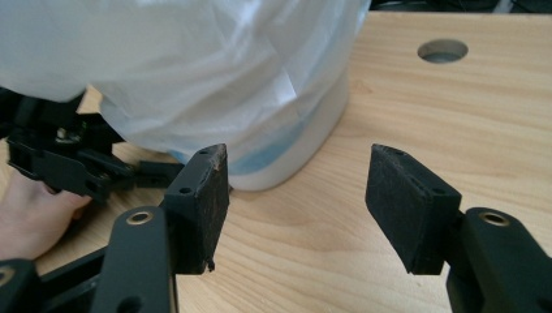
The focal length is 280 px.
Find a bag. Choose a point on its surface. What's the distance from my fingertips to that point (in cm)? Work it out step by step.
Where the fingertips would meet: pixel (297, 172), depth ≈ 11.2 cm
Bag: pixel (214, 72), depth ≈ 13.8 cm
Ahead = object depth − fingertip depth = 13.8 − 11.2 = 2.6 cm
Right of the fingertips ≈ -3.9 cm
Down from the fingertips ≈ -4.8 cm
Straight-line distance = √(ahead² + right² + down²) = √(2.6² + (-3.9)² + (-4.8)²) = 6.7 cm
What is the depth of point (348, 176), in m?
0.24
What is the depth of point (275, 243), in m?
0.22
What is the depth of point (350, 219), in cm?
21.4
